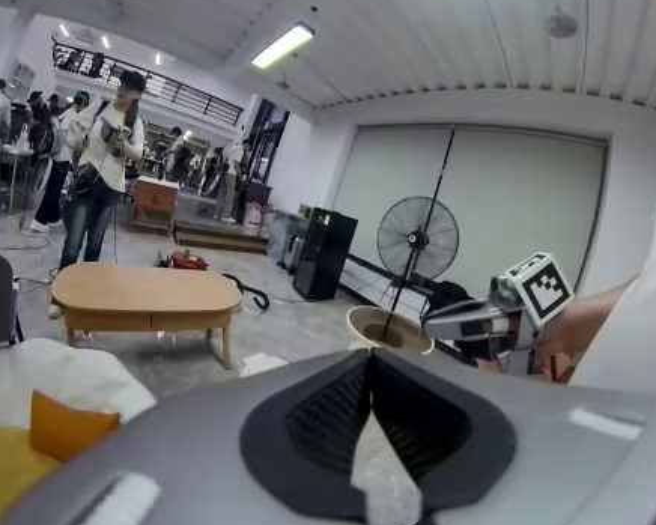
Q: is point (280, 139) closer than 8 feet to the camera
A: No.
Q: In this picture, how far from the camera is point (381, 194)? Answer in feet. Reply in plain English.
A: In this image, the depth of point (381, 194) is roughly 10.2 feet.
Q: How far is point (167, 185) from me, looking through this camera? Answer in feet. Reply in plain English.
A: Looking through the camera, point (167, 185) is about 9.5 feet away.
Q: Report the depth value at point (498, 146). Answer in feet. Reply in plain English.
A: From the viewpoint of this photo, point (498, 146) is 6.3 feet away.
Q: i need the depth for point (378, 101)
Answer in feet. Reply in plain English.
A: The camera is separated from point (378, 101) by 9.4 feet.
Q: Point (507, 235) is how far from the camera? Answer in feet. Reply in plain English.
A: The distance from the camera to point (507, 235) is 6.2 feet.
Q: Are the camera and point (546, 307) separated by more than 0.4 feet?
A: Yes.
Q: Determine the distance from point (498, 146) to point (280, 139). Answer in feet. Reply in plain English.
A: The segment joining point (498, 146) and point (280, 139) has a length of 16.8 feet.
